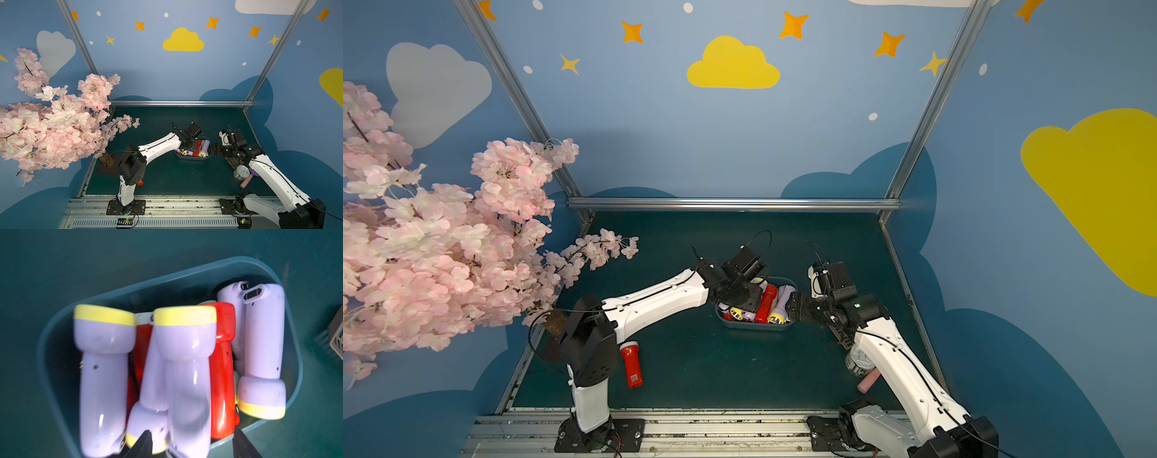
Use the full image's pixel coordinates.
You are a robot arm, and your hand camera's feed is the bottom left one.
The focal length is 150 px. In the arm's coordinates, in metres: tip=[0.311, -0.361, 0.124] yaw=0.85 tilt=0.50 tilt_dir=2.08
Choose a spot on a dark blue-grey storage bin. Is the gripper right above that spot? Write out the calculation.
Dark blue-grey storage bin: pixel (54, 344)
Spot straight below the gripper: (189, 416)
Offset right in the image: about -0.113 m
Offset up in the image: about 0.051 m
Image right, in the arm's axes = (cos(yaw), sin(yaw)) = (cos(0.85), sin(0.85)) = (0.660, 0.751)
Image up, in the arm's axes = (-sin(yaw), cos(yaw)) = (-0.751, 0.660)
Move = offset right * image right + offset up * image up = -0.113 * (0.660, 0.751) + 0.051 * (-0.751, 0.660) = (-0.113, -0.051) m
Goal = tip + move = (0.311, -0.361) + (-0.113, -0.051) = (0.198, -0.412) m
Length of the move = sqrt((-0.113)^2 + (-0.051)^2) = 0.124 m
Lined up (within 0.02 m)? 0.124 >= 0.02, so no
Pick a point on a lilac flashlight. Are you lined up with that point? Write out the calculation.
Lilac flashlight: pixel (184, 377)
Spot straight below the gripper: (189, 416)
Offset right in the image: about -0.004 m
Offset up in the image: about 0.027 m
Image right, in the arm's axes = (cos(yaw), sin(yaw)) = (cos(0.85), sin(0.85)) = (0.660, 0.751)
Image up, in the arm's axes = (-sin(yaw), cos(yaw)) = (-0.751, 0.660)
Move = offset right * image right + offset up * image up = -0.004 * (0.660, 0.751) + 0.027 * (-0.751, 0.660) = (-0.023, 0.015) m
Goal = tip + move = (0.311, -0.361) + (-0.023, 0.015) = (0.288, -0.346) m
Length of the move = sqrt((-0.023)^2 + 0.015^2) = 0.027 m
Lined up (within 0.02 m)? 0.027 >= 0.02, so no
